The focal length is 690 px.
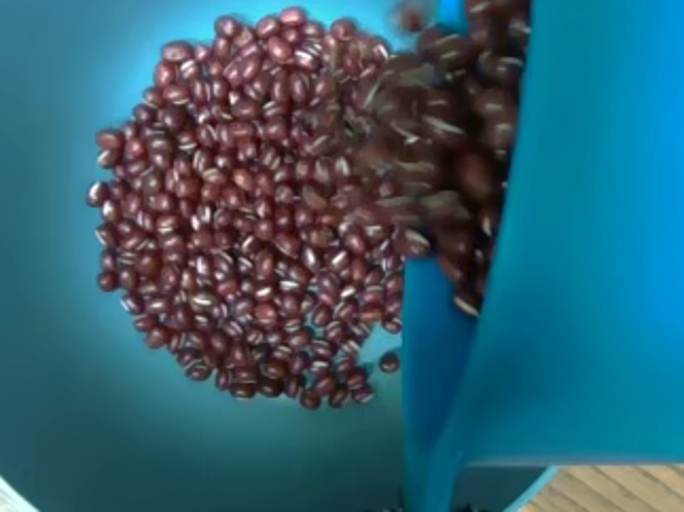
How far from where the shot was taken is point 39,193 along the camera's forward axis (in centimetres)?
19.4

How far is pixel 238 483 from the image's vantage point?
19.4cm

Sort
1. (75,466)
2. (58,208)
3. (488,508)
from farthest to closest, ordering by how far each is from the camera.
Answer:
(58,208), (75,466), (488,508)

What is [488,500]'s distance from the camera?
0.16 m

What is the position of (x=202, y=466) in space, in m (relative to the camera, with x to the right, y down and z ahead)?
(-0.039, 0.060, 0.197)

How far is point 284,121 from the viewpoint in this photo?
0.672 feet

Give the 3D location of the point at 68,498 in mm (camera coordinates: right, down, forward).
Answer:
(-64, 58, 169)

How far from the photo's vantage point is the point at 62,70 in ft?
0.61

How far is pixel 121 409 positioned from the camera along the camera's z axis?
19.9 centimetres

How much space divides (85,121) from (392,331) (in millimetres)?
105

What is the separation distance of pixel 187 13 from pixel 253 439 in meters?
0.12

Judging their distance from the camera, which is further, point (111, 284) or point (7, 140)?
point (111, 284)

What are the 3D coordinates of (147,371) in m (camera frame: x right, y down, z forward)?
(-0.057, 0.035, 0.211)

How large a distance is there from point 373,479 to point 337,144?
0.10 m

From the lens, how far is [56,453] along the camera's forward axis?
0.578 ft

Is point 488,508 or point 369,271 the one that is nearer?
point 488,508

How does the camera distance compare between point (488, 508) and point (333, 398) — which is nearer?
point (488, 508)

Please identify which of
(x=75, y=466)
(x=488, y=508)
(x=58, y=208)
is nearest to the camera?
(x=488, y=508)

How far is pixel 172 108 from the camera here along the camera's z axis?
0.684ft

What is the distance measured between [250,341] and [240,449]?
0.107 ft

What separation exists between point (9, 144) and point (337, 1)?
9.3 centimetres

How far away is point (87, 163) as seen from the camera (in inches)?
8.09

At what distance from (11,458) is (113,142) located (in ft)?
0.29
